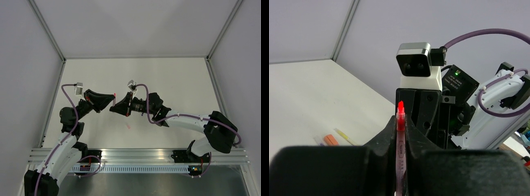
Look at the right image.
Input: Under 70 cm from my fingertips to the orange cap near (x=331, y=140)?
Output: yes
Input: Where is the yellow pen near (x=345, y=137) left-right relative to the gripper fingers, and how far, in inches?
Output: left: 7.1 in
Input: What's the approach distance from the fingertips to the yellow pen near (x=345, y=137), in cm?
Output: 15.4 cm
